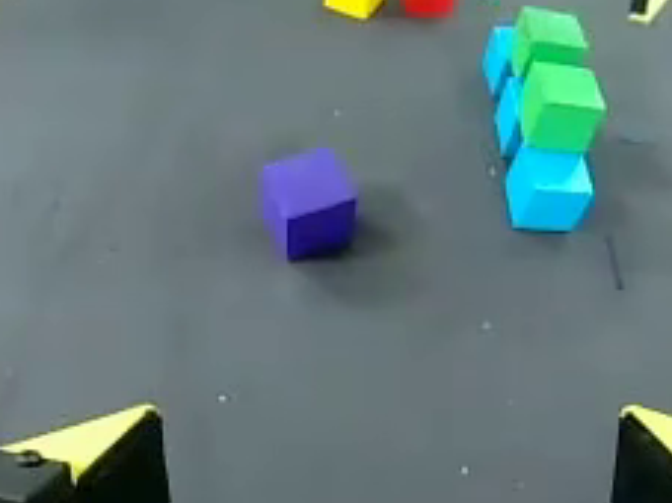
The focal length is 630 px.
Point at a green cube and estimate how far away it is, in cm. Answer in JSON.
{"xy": [560, 102], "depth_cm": 26.5}
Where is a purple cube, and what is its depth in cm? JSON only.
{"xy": [306, 187], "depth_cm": 24.9}
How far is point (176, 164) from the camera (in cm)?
28.2
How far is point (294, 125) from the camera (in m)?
0.311
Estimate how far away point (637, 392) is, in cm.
24.8
